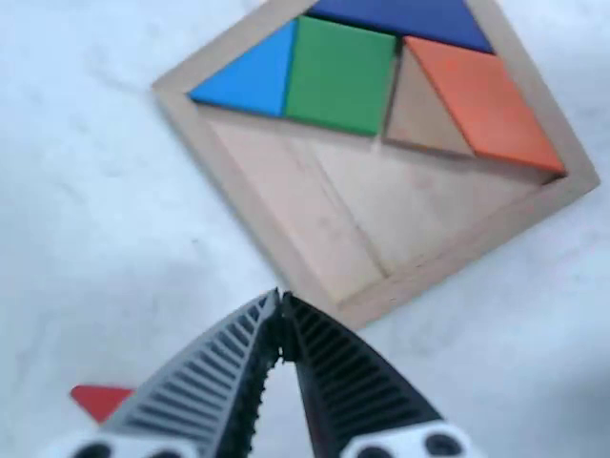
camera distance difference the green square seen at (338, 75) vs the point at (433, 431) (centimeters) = 8
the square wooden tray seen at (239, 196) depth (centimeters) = 16
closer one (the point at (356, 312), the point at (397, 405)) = point at (397, 405)
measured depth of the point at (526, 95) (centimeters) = 16
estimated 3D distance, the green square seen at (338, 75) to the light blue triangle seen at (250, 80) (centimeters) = 3
